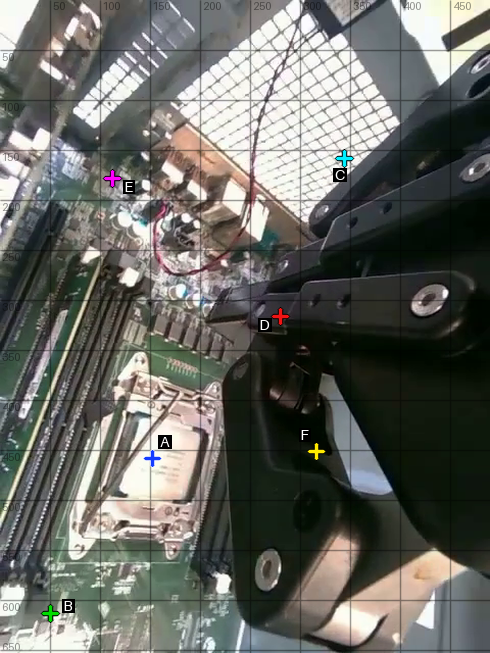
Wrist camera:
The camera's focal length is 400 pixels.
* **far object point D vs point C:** point C
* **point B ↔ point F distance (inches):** 6.6
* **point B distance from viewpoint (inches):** 7.1
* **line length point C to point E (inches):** 4.8
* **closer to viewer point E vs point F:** point F
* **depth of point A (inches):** 8.3
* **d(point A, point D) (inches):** 5.6
